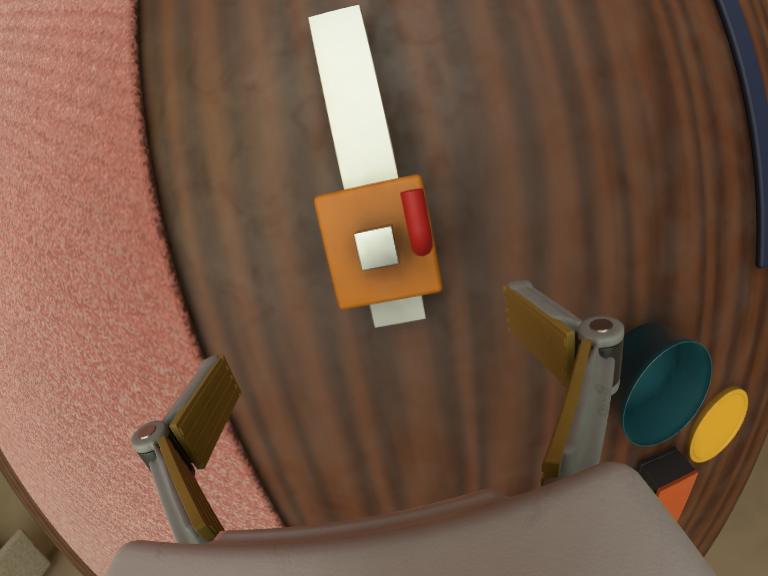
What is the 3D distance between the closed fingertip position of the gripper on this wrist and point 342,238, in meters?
0.060

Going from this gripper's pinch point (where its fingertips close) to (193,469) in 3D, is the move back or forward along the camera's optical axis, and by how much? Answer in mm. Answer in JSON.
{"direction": "back", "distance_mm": 51}

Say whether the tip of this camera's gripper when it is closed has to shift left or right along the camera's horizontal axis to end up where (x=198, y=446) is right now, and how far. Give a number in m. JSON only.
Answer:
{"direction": "left", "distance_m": 0.065}

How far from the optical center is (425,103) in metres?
0.224

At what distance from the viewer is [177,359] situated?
27.2cm

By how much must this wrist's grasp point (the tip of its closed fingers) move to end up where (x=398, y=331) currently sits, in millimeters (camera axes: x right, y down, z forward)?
(20, 5, 98)

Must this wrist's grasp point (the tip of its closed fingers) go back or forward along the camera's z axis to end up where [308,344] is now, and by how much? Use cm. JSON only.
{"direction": "forward", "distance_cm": 10.5}

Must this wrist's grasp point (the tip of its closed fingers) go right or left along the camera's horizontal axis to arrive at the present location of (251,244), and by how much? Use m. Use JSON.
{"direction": "left", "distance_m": 0.090}

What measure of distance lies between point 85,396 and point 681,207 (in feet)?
2.030

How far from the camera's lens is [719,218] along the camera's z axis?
0.226 metres

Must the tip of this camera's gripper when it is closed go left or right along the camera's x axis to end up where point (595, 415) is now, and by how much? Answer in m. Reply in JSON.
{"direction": "right", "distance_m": 0.066}

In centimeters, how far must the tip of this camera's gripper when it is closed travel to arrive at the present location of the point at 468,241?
11.9

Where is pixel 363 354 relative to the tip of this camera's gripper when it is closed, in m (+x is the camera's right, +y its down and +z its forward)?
(-0.007, 0.024, 0.104)

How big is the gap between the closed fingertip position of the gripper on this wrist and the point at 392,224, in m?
0.063

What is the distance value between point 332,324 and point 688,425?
399 mm

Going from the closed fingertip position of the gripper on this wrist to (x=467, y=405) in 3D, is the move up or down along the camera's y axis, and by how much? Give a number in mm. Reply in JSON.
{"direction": "down", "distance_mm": 70}

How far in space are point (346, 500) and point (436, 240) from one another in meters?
0.266

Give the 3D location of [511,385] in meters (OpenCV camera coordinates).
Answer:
(0.104, 0.079, 0.276)

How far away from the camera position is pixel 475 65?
215 millimetres

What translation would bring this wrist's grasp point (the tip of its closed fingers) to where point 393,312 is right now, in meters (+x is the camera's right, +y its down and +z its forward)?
(0.015, -0.011, 0.071)
